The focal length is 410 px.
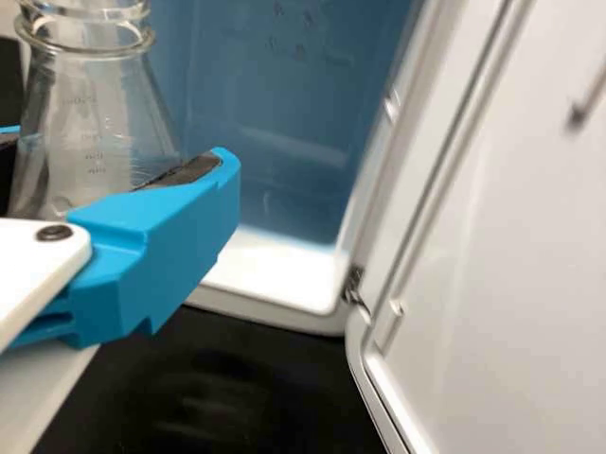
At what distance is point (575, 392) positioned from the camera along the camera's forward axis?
0.523 ft

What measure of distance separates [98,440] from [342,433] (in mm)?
150

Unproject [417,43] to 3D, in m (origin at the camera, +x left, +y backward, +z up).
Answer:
(-0.071, -0.251, 0.111)

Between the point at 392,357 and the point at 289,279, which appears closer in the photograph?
the point at 392,357

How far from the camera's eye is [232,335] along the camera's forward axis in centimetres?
33.0

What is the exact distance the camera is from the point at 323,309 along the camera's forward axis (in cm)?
33.3

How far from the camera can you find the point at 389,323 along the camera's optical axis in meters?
0.264

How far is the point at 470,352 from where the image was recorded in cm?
21.0

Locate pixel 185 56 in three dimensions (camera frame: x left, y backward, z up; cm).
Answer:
(11.8, -43.1, 17.8)

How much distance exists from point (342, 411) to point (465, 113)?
21.1 centimetres

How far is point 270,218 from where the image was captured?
0.443m

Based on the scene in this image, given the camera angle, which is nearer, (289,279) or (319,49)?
(289,279)

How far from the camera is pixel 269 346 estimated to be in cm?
32.8

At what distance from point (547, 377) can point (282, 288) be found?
212 mm

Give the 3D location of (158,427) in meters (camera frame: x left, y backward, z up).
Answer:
(0.086, -0.256, -0.123)

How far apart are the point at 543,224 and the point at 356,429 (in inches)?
7.32

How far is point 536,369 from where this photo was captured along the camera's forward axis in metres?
0.175

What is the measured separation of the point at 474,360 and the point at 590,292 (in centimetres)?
6.9

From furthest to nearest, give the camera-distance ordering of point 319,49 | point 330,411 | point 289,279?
1. point 319,49
2. point 289,279
3. point 330,411

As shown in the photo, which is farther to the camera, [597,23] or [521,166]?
[521,166]

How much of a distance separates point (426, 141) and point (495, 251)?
77mm

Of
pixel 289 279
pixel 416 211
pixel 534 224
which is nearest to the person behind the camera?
pixel 534 224

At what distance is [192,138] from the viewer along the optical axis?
477 millimetres
